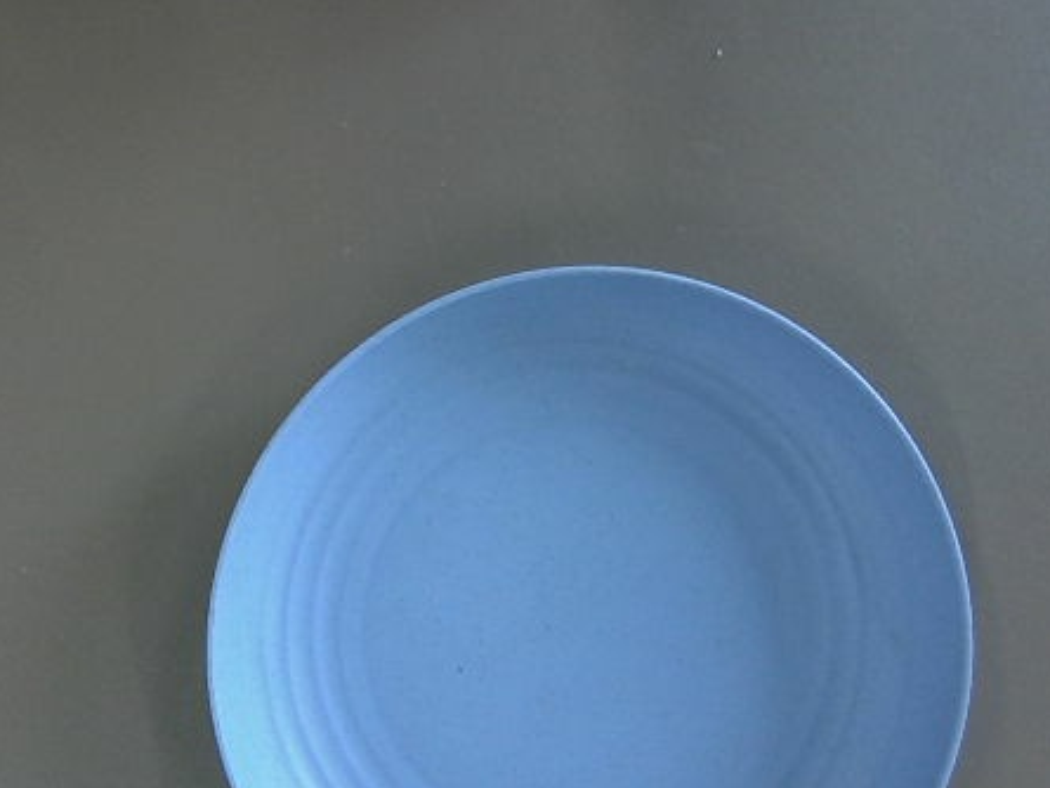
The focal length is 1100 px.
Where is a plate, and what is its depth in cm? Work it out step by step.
Position in the image: (593, 624)
Opposite edges: (213, 603), (968, 603)
Size in pixels = 968 - 213 = 755 px
Actual size ~ 23.0 cm
Depth = focal length * actual size / size in pixels = 1100 * 23.0 / 755 = 33.5 cm
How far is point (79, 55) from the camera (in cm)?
34.7
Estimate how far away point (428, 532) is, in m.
0.345
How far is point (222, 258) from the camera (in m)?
0.348
